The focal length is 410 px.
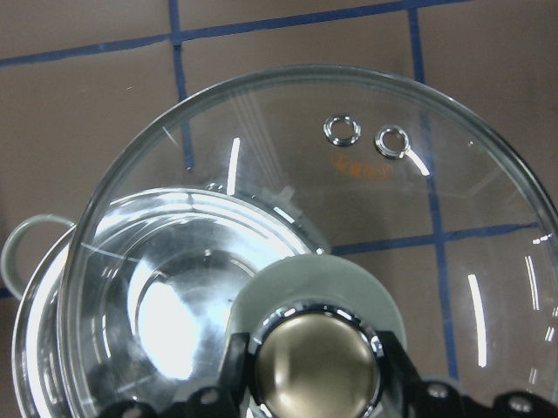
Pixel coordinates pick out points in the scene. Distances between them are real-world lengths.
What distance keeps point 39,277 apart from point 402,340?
257mm

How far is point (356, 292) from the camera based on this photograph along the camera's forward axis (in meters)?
0.164

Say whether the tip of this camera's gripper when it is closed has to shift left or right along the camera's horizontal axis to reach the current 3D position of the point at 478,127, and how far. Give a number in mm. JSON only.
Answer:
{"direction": "right", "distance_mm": 84}

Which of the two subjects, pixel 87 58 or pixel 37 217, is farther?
pixel 87 58

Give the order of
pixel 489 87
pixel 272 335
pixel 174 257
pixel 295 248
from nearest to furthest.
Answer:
pixel 272 335 < pixel 174 257 < pixel 295 248 < pixel 489 87

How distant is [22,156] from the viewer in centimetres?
42.3

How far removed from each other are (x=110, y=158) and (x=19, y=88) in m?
0.122

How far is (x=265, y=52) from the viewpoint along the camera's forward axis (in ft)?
1.364

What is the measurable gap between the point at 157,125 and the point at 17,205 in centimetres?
31.3

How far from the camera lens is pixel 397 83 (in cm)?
19.3

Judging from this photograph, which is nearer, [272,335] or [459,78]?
[272,335]

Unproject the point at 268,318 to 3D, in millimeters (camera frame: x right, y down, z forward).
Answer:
(-5, 40, 147)

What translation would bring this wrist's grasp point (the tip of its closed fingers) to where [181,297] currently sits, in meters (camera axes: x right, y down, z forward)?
(-0.074, -0.002, 0.094)

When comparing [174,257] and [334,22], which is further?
[334,22]

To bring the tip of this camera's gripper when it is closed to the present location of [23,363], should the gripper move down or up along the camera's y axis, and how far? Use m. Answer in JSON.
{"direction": "down", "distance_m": 0.053}

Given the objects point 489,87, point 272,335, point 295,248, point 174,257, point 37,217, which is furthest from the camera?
point 489,87

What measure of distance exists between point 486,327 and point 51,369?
1.288 feet

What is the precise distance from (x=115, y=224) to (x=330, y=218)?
24.3cm

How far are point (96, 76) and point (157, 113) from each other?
75mm

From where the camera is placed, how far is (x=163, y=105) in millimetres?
419

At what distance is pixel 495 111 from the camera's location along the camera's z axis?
1.338 ft

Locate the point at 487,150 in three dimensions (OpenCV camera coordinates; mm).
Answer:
(101, -29, 197)

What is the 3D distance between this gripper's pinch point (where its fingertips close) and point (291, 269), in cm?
3.4

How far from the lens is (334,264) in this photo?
0.168 m

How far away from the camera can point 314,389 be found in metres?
0.134

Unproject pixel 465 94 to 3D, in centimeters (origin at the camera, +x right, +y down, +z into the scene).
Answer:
(18.6, -11.6, 40.9)

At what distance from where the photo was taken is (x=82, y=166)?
42.1cm
